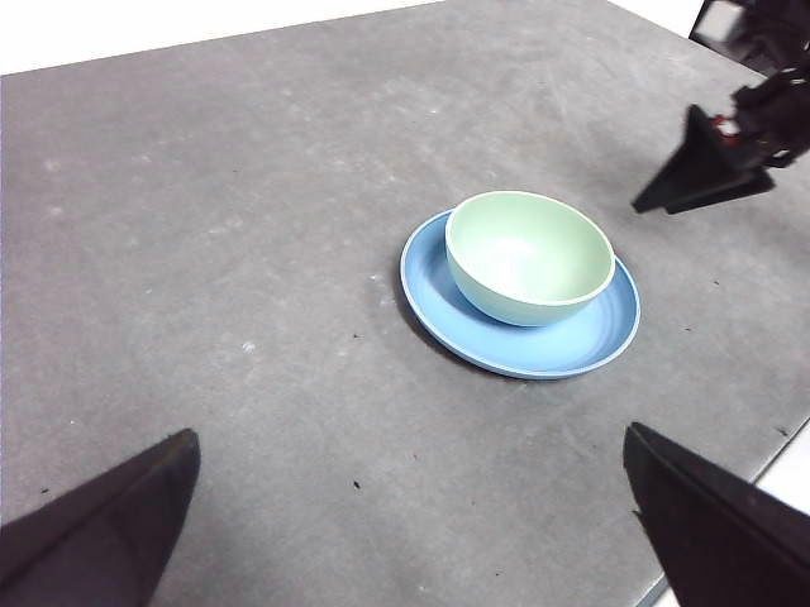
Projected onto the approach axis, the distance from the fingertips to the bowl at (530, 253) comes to forty centimetres.
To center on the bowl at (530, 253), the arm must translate right.
